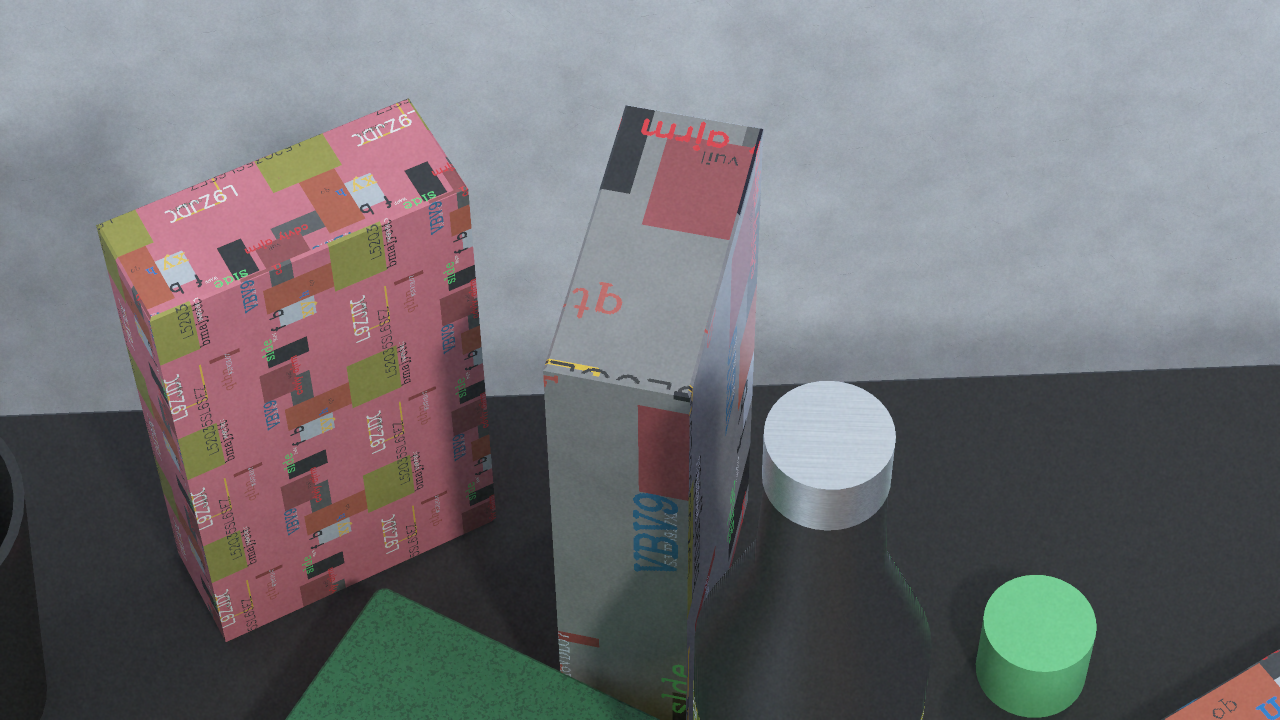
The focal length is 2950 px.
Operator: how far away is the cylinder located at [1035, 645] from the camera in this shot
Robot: 0.872 m.
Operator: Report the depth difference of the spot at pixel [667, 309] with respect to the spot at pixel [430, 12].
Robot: -0.526 m.
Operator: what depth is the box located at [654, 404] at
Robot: 0.742 m.
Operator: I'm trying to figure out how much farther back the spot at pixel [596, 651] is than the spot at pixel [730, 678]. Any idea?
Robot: 0.121 m.
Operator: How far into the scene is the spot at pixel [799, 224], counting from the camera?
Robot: 1.409 m.
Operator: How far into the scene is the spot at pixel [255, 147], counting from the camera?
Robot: 1.345 m.
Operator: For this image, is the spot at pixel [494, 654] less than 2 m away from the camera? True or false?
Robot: True.
